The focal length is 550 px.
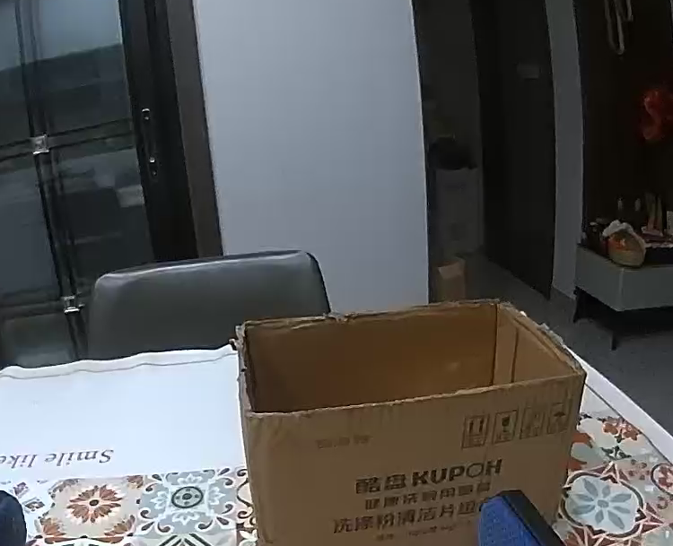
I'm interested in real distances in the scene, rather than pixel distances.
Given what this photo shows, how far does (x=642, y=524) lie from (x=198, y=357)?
592mm

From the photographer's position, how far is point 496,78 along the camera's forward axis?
10.748 feet

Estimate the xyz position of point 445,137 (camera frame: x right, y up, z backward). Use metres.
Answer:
(0.797, 0.976, -3.849)

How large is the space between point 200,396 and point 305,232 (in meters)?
0.94

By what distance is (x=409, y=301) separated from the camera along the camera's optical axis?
1.66 m

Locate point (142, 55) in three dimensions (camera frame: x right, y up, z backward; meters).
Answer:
(-0.521, 0.629, -1.404)

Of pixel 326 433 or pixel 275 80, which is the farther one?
pixel 275 80

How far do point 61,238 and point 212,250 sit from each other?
484 mm

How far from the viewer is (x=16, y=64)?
1.35 m

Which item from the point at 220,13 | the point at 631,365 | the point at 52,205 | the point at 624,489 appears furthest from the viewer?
the point at 631,365

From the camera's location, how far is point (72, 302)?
1.58 metres

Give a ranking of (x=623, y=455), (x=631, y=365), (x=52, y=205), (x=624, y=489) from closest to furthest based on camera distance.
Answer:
(x=624, y=489) → (x=623, y=455) → (x=52, y=205) → (x=631, y=365)

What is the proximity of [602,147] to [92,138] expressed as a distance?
2231 millimetres

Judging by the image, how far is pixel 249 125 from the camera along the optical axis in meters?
1.43

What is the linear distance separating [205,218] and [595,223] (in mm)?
1885

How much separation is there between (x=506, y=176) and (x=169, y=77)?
2479 millimetres

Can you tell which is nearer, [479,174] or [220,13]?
[220,13]

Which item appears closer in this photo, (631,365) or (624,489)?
(624,489)

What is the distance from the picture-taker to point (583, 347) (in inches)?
92.23

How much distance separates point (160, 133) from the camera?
4.833 ft

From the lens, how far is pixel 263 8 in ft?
4.44

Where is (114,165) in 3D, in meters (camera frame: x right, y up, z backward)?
(-0.633, 0.327, -1.495)

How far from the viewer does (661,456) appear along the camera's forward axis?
18.49 inches
